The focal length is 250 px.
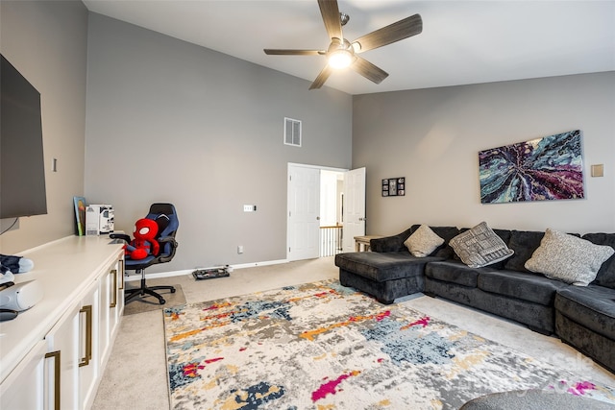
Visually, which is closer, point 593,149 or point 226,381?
point 226,381

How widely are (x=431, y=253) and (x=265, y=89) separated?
4060 mm

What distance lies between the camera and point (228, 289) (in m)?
3.42

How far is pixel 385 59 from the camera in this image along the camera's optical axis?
3.71 m

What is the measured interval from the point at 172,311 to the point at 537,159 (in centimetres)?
472

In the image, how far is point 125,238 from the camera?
2.62m

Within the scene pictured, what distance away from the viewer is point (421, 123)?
4.49m

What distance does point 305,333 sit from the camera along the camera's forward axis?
227cm

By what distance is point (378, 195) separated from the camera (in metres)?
5.29

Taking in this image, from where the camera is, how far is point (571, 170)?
9.66 ft

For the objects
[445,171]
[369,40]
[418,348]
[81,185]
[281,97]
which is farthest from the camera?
[281,97]

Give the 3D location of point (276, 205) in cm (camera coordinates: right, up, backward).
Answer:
(-61, 0, -498)

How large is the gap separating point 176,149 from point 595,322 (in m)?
5.03

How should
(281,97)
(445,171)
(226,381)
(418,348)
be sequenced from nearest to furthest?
(226,381) → (418,348) → (445,171) → (281,97)

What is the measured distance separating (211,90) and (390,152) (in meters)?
3.47

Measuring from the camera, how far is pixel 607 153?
276 centimetres

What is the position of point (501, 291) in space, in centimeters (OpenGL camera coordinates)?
(197, -88, -258)

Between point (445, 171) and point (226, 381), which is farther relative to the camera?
point (445, 171)

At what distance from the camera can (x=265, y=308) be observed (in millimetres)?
2803

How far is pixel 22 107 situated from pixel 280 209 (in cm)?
379

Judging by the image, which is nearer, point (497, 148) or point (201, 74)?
point (497, 148)

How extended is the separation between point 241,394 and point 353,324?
1248mm

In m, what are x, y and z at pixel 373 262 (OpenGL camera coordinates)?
(0.81, -0.71, -3.14)
